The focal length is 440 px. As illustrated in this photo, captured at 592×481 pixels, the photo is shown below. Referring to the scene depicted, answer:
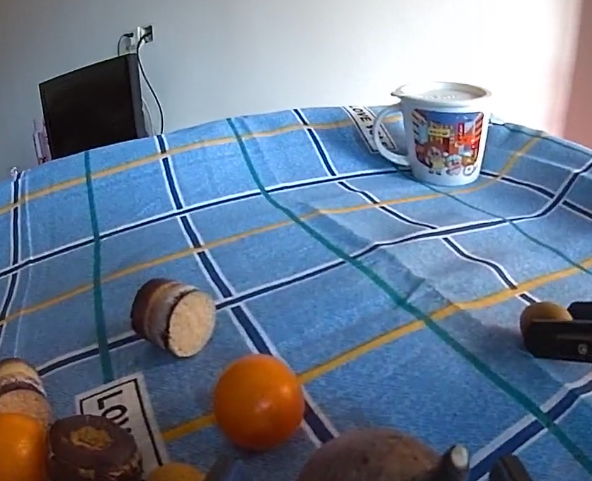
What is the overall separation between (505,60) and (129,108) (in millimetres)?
1245

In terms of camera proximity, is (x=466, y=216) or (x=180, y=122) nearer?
(x=466, y=216)

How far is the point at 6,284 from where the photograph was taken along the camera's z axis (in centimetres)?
29.9

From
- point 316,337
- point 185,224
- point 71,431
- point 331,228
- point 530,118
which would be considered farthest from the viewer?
point 530,118

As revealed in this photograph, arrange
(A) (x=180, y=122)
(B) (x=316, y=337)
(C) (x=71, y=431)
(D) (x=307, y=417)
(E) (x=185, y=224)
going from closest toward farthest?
(C) (x=71, y=431)
(D) (x=307, y=417)
(B) (x=316, y=337)
(E) (x=185, y=224)
(A) (x=180, y=122)

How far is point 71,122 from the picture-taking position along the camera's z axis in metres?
1.730

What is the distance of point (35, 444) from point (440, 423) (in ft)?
0.528

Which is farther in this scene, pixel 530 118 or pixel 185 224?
pixel 530 118

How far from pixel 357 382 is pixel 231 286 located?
11.0cm

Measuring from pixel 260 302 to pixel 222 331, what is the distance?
0.097 feet

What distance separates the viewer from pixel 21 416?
0.450 feet

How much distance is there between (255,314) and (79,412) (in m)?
0.105

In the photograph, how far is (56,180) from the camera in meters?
0.378

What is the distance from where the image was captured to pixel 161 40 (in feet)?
5.016

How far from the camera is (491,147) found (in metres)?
0.453

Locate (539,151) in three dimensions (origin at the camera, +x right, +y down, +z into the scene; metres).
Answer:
(0.250, -0.109, 0.407)

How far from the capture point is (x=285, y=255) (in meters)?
0.290

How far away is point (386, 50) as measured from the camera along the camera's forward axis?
1.131 meters

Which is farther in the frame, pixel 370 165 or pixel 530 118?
pixel 530 118

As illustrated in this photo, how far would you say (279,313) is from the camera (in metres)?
0.227

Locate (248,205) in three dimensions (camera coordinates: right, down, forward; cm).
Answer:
(-4.1, -3.1, 37.9)

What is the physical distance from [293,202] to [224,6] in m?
1.273

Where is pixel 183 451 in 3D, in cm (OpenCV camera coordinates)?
(-4.7, 7.9, 15.1)
